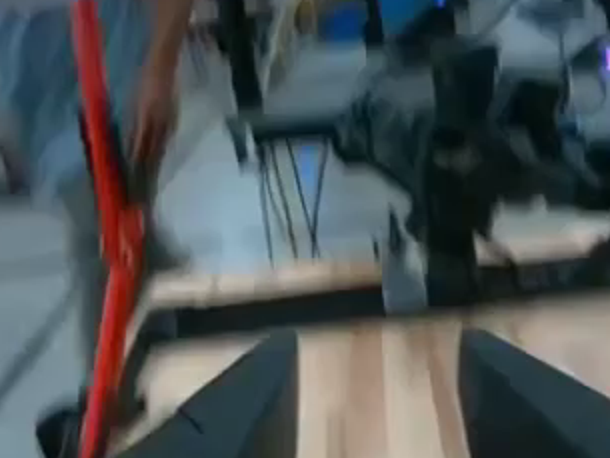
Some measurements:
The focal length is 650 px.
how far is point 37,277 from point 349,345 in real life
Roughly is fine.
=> 2830 millimetres
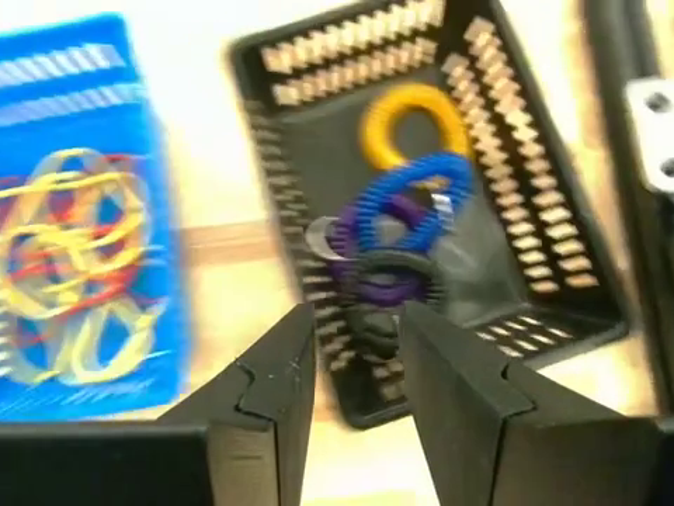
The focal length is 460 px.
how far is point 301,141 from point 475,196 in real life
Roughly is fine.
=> 90 millimetres
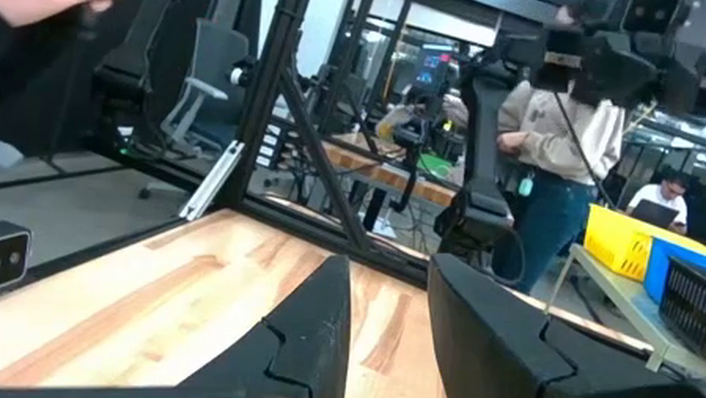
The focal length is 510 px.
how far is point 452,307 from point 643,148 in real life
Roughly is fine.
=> 4313 millimetres
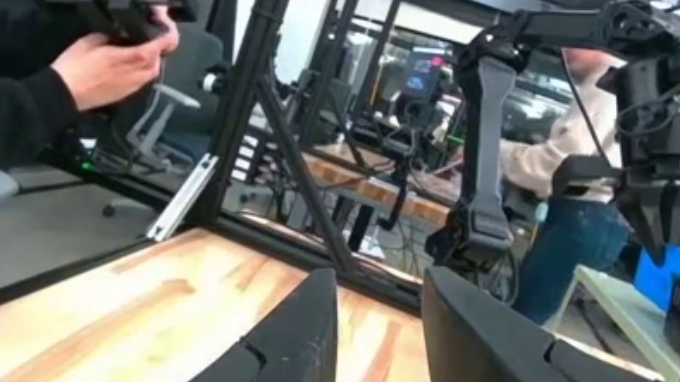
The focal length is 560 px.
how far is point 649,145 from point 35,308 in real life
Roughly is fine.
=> 573 millimetres
